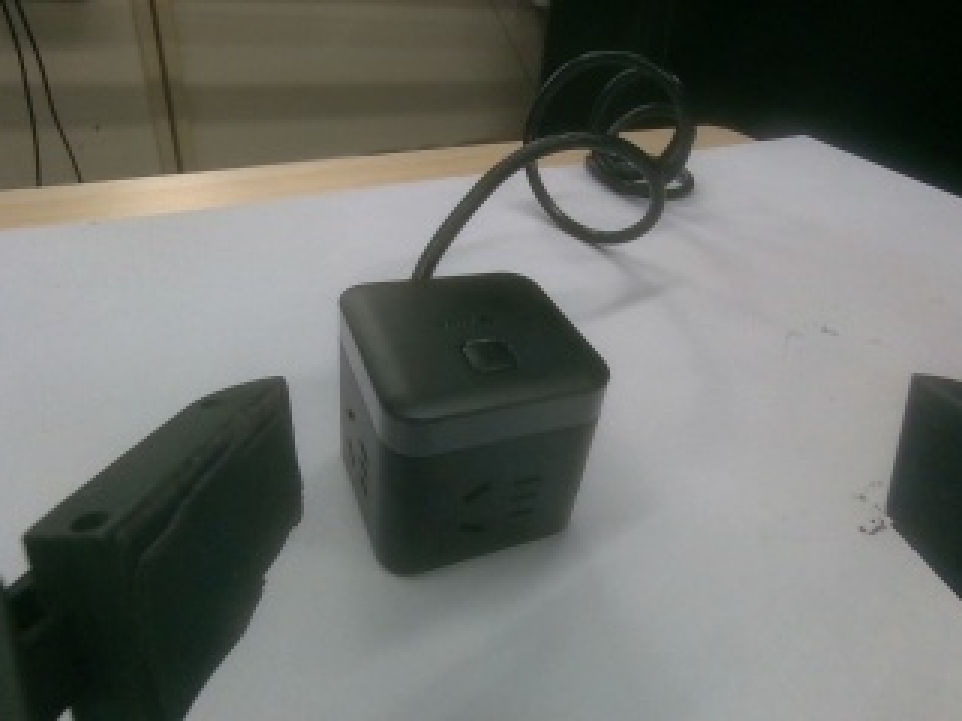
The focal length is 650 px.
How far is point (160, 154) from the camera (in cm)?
126.5
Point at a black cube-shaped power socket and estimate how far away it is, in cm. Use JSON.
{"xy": [473, 374], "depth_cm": 15.6}
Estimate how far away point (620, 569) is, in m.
0.187
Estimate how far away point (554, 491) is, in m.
0.178
